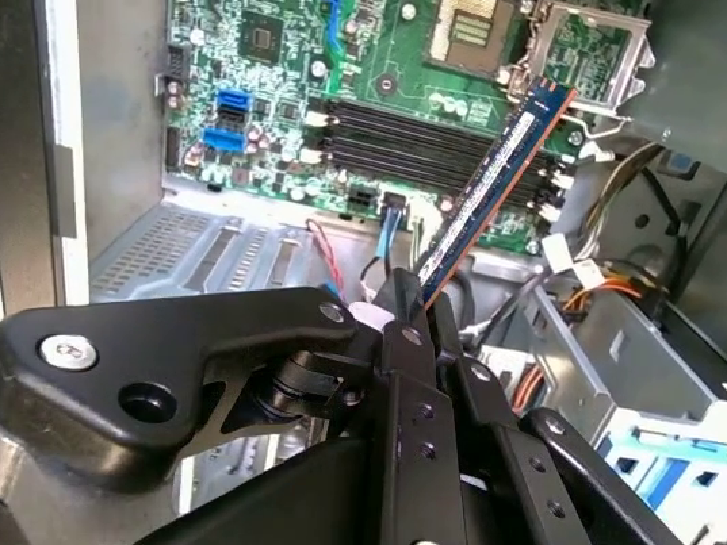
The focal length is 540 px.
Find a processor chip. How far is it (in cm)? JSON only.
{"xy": [261, 31], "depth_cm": 28.8}
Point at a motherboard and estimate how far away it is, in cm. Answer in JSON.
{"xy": [352, 107], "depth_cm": 30.5}
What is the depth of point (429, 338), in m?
0.127
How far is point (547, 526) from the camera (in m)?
0.077
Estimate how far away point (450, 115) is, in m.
0.314
